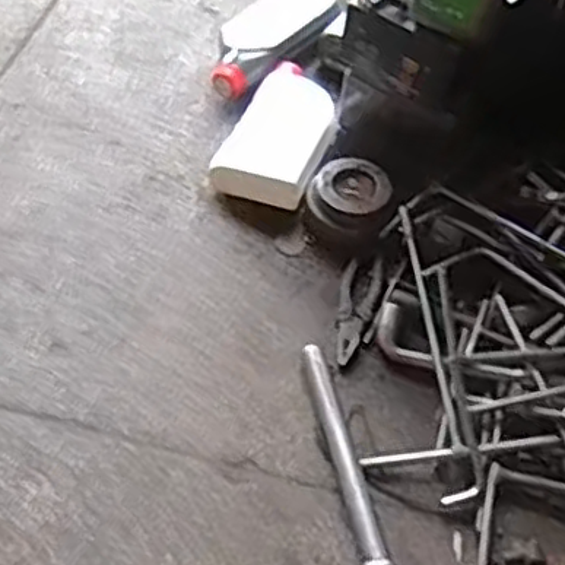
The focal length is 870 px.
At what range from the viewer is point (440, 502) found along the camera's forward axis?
2.819ft

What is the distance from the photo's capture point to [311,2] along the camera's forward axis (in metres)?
1.226

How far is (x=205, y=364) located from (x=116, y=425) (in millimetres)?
114

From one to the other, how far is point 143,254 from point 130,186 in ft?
0.357

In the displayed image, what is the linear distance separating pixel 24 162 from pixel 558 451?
704 mm

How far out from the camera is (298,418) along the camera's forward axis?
2.974ft

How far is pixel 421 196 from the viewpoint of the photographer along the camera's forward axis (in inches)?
40.75

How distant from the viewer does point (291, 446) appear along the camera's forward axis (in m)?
0.889

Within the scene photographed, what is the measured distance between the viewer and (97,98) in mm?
1169

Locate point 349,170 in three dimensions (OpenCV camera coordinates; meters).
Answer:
(0.081, -0.135, 1.043)

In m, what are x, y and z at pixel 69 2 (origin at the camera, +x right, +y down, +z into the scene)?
(-0.325, -0.426, 1.291)

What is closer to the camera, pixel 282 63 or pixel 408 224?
pixel 408 224

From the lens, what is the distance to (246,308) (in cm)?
98.4

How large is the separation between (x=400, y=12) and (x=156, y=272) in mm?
402

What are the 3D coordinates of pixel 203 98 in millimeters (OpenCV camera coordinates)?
(-109, -253, 1184)

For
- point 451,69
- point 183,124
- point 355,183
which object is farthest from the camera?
point 183,124

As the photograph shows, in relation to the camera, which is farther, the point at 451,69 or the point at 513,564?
the point at 451,69

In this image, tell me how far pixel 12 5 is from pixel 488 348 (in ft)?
2.821

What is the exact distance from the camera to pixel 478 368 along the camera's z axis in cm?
91.8

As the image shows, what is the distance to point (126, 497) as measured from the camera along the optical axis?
84.6 centimetres

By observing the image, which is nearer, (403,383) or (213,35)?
(403,383)

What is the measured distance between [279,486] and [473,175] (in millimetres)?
427

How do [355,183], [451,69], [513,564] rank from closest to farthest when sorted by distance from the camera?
[513,564]
[451,69]
[355,183]
